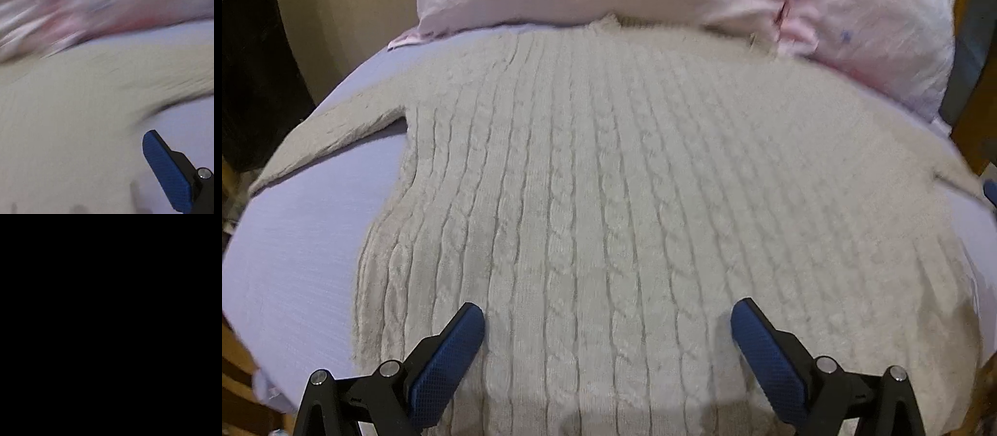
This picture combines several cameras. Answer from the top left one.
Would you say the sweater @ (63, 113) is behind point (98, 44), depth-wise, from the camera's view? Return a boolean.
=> False
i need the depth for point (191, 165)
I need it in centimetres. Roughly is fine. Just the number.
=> 8
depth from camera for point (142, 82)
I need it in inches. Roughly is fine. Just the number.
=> 11
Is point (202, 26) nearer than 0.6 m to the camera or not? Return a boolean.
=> True
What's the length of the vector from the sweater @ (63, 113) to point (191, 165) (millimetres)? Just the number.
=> 188
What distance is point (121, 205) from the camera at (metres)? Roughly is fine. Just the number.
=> 0.15
